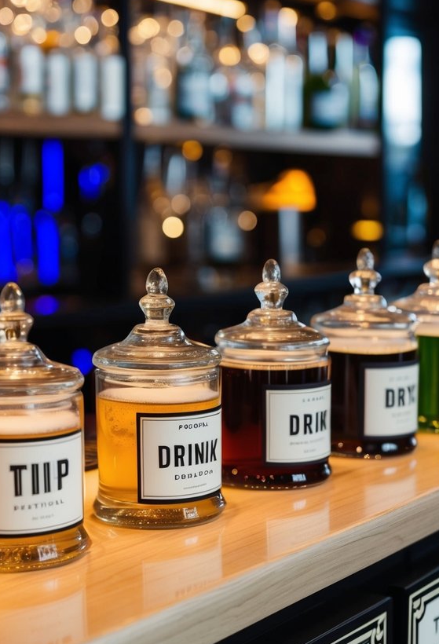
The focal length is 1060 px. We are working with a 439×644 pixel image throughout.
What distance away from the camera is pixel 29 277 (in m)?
2.77

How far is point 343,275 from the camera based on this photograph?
3408 millimetres

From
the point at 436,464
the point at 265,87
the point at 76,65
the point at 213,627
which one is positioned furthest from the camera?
the point at 265,87

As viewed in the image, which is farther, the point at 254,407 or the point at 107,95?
the point at 107,95

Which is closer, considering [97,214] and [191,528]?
[191,528]

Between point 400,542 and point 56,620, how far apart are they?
35cm

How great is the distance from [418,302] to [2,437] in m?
0.62

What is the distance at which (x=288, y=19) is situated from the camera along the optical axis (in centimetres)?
361

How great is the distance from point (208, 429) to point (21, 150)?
215 centimetres

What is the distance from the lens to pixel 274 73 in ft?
10.9

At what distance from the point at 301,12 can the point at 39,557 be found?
3.24m

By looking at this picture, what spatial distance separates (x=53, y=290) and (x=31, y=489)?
2.10 m

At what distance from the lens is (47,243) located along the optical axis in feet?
9.33

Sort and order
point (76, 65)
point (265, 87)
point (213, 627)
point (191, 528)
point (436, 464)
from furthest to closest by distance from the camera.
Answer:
point (265, 87)
point (76, 65)
point (436, 464)
point (191, 528)
point (213, 627)

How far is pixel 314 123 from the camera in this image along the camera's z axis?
3531mm

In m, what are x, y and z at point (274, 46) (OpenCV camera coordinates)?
(0.17, -0.87, 3.39)

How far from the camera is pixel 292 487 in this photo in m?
0.96

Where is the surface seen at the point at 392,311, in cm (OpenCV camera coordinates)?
(18, -1, 109)

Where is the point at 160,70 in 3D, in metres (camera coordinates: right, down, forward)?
(-0.17, -0.71, 3.00)

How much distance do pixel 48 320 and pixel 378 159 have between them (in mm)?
1793

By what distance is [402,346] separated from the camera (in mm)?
1069

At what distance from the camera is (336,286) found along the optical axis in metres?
3.40
